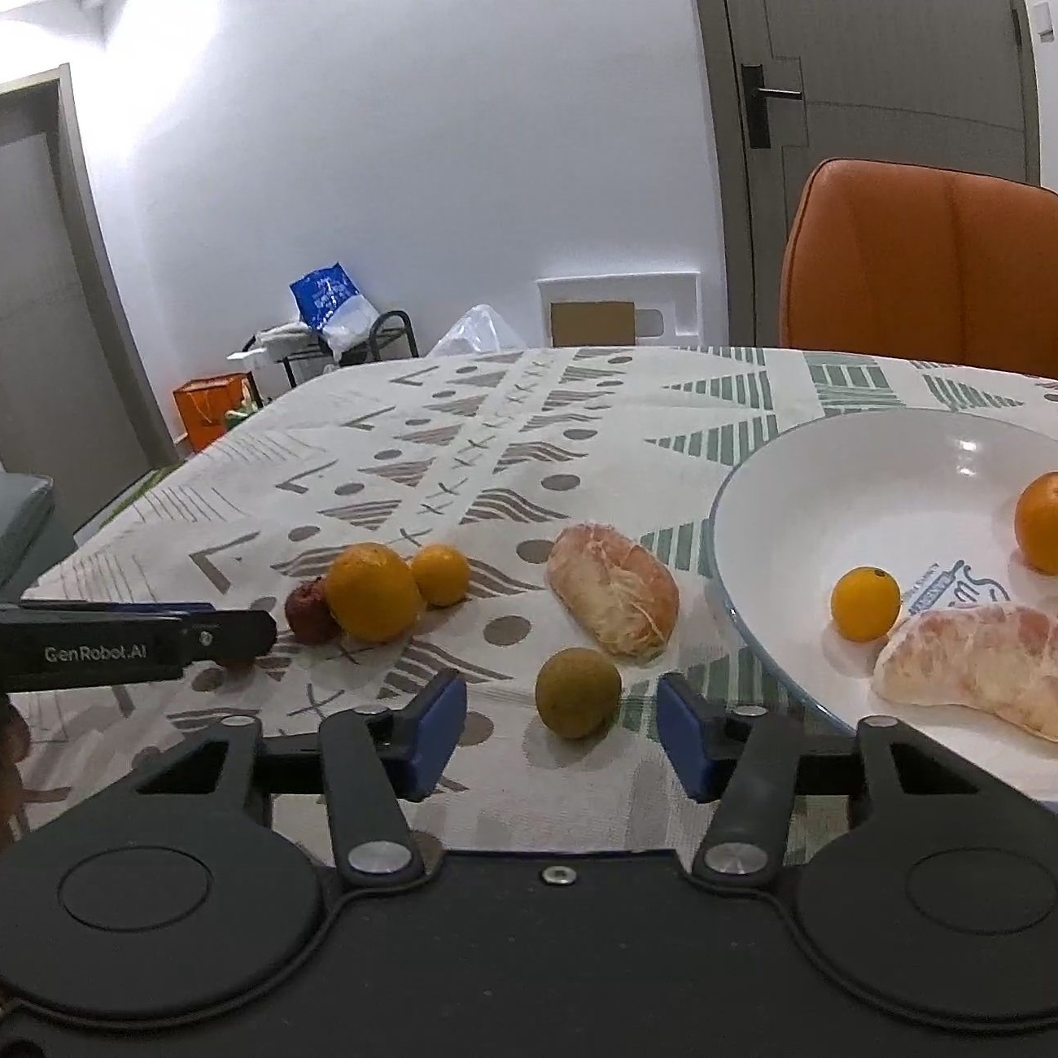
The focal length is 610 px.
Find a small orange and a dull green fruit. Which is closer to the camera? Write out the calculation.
Small orange: at (441, 574), depth ≈ 23.6 cm
Dull green fruit: at (577, 692), depth ≈ 17.6 cm
Compare the depths: 17.6 < 23.6
Closer to the camera: dull green fruit
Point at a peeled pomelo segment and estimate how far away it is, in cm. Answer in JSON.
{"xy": [614, 601], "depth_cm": 21.5}
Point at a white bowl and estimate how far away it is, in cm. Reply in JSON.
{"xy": [787, 505], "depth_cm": 22.6}
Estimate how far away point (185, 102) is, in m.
1.513
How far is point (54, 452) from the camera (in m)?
1.870
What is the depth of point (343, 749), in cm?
8.0
